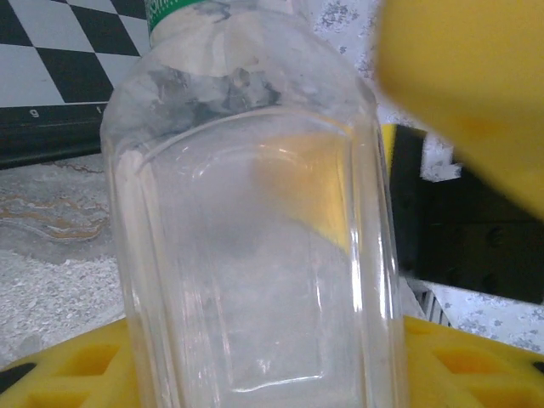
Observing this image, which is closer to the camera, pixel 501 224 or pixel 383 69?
pixel 383 69

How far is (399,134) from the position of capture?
0.140 meters

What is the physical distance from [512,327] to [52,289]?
714 millimetres

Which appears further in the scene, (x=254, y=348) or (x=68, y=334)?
(x=68, y=334)

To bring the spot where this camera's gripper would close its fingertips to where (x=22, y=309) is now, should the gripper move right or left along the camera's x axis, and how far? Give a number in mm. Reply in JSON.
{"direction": "left", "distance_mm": 141}

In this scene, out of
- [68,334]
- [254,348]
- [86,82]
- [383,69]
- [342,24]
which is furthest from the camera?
[342,24]

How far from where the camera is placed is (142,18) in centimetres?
28.8

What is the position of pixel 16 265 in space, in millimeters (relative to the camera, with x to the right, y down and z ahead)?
(-148, 35, 188)

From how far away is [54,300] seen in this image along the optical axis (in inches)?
7.65

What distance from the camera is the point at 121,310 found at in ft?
0.721

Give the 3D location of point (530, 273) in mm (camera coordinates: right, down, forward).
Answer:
(74, 20, 96)

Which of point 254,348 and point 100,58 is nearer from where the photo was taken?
point 254,348

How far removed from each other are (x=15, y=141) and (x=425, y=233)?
21.8 cm

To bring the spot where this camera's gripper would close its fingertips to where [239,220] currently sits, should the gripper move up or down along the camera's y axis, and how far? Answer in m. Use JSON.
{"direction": "up", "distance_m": 0.032}

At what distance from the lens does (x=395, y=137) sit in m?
0.139

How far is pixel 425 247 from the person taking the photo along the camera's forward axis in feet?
0.453

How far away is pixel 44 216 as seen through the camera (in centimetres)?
20.8

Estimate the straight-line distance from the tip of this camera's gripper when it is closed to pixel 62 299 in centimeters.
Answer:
16.8

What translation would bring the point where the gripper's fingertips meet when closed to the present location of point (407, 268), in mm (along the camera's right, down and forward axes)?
(53, -9, 45)

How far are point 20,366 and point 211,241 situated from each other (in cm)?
4.2

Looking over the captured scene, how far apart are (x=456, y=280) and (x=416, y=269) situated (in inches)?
0.78

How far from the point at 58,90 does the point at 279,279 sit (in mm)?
210

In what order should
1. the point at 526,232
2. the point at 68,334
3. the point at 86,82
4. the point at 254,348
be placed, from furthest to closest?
the point at 86,82 → the point at 68,334 → the point at 526,232 → the point at 254,348

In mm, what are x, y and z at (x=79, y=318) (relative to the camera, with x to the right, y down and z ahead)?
(-119, 69, 200)

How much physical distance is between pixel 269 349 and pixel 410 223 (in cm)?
9.4

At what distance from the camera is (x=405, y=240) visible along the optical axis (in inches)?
5.42

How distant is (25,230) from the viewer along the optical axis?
0.648ft
